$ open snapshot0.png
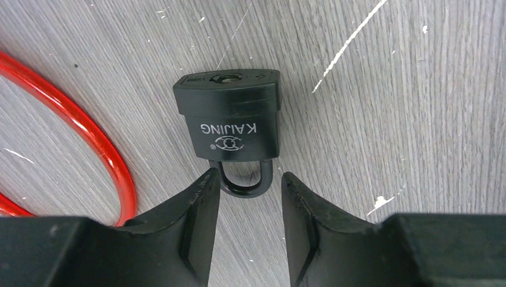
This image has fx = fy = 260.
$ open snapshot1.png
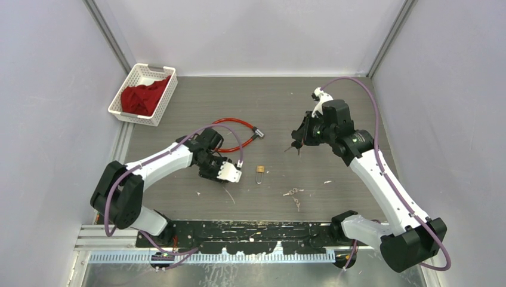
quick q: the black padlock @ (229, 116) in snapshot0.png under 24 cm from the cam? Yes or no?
yes

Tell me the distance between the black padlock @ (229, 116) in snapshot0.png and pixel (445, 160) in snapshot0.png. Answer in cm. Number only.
13.6

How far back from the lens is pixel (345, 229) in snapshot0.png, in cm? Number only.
6.7

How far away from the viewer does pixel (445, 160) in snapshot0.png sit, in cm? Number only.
15.9

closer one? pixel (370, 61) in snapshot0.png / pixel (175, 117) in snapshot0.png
pixel (370, 61) in snapshot0.png

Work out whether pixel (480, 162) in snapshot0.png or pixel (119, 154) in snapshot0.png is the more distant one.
pixel (119, 154) in snapshot0.png

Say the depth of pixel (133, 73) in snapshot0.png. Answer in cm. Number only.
16.2

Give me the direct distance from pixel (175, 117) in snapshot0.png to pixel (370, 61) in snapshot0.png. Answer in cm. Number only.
12.3

